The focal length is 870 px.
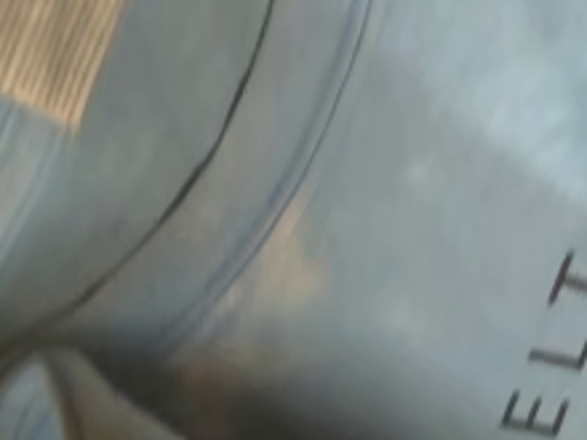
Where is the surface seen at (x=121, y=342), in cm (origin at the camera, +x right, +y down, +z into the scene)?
(-3.2, 2.3, 15.8)

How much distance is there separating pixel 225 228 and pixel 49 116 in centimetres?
3.6

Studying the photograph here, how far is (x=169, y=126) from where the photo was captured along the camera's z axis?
152 millimetres

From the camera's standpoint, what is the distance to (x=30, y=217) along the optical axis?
14.9 centimetres

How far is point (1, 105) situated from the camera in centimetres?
14.4

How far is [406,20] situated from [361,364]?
65 millimetres

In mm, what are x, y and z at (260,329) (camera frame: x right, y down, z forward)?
(-6, 21, 164)

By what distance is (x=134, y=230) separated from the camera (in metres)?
0.154

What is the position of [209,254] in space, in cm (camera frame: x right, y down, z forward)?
(-1.5, 0.7, 15.8)

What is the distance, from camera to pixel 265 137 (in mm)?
157

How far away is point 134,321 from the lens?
6.21 inches

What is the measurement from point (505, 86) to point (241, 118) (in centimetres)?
5.0

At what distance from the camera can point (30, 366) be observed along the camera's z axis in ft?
0.490

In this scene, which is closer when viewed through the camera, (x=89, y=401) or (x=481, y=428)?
(x=89, y=401)

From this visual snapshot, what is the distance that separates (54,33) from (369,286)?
0.240 ft

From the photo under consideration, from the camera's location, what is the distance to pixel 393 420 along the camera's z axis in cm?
17.5

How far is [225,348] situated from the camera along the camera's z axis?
16.3cm

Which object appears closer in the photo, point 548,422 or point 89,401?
point 89,401

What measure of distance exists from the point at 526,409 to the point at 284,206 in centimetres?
7.0

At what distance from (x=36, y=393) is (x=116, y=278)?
0.025 m

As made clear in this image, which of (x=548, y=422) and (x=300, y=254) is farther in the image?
(x=548, y=422)
